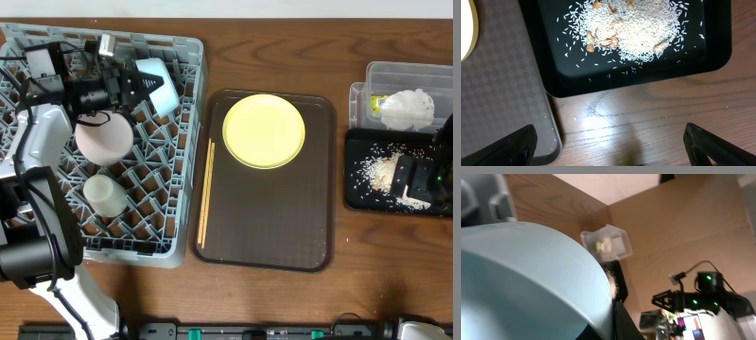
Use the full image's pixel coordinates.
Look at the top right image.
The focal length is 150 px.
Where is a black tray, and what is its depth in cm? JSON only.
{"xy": [703, 60], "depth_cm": 24.3}
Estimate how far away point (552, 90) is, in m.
0.235
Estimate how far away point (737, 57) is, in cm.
24.2
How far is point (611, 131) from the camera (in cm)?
28.5
